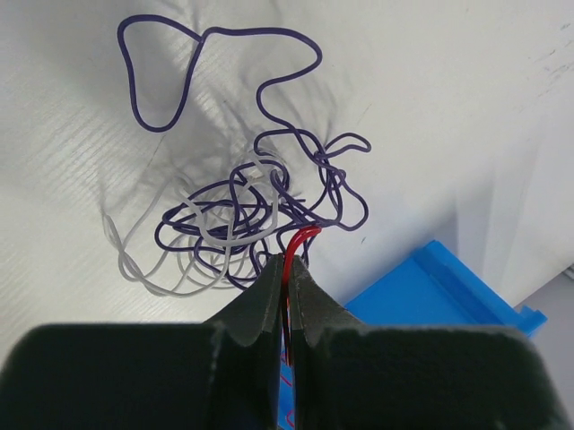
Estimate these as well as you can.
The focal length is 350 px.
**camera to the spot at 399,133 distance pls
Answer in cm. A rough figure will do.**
Along the camera's viewing axis, the spot at 399,133 is 22 cm out.

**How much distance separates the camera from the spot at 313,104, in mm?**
From the lens, the spot at 313,104 is about 171 mm away.

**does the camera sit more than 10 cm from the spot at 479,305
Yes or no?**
Yes.

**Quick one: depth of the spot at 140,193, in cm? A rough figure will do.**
The z-distance from the camera to the spot at 140,193 is 16 cm.

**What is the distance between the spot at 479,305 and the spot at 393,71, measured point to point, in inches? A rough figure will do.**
From the spot at 479,305 to the spot at 393,71 it is 9 in.

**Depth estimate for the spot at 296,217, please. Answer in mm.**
The spot at 296,217 has a depth from the camera of 213 mm.

